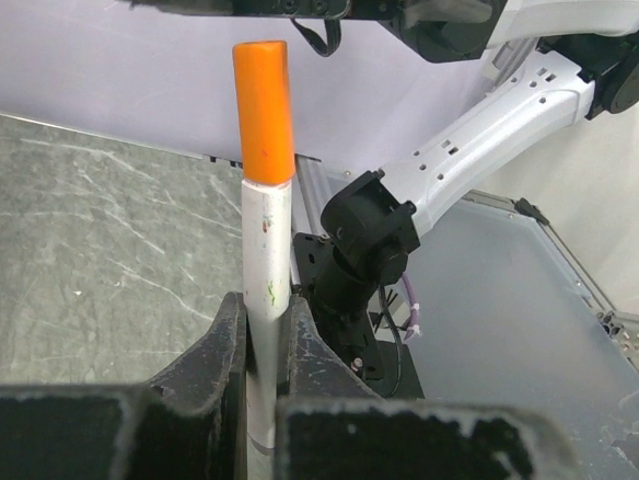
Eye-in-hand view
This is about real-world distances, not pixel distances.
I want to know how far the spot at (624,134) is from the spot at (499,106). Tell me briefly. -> Somewhere around 0.864 meters.
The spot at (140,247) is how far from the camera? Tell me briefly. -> Roughly 0.480 meters from the viewpoint.
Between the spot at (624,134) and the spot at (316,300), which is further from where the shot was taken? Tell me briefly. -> the spot at (624,134)
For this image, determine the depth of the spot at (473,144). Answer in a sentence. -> The depth is 0.425 meters.
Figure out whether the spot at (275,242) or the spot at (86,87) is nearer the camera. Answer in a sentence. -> The spot at (275,242) is nearer the lens.
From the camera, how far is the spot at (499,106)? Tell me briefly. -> Roughly 0.428 meters.
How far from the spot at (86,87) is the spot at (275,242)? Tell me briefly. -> roughly 0.602 meters
